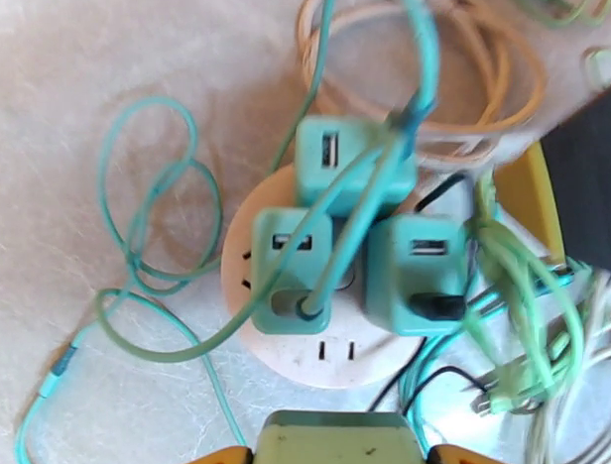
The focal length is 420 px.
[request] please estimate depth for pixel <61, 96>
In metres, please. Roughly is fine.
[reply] About 0.21 m.
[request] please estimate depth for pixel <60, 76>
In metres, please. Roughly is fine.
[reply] About 0.21 m.
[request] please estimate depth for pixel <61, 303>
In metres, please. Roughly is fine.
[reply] About 0.21 m.
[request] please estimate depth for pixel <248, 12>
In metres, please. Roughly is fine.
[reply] About 0.22 m.
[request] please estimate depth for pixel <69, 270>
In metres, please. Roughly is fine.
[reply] About 0.21 m.
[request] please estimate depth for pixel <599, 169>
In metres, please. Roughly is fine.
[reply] About 0.08 m.
